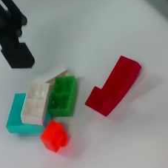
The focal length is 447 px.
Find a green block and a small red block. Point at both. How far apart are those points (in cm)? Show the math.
Green block: at (63, 95), depth ~ 34.1 cm
Small red block: at (55, 135), depth ~ 31.3 cm
Offset in the image plane ~ 2.4 cm
Depth offset = 34.1 - 31.3 = 2.8 cm
Distance = sqrt(offset in the image plane**2 + depth offset**2) = sqrt(2.4**2 + 2.8**2) = 3.7 cm
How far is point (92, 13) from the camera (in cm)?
40.8
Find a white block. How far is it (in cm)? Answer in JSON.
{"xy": [39, 101], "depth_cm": 33.2}
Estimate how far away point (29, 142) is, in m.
0.336
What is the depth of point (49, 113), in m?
0.335
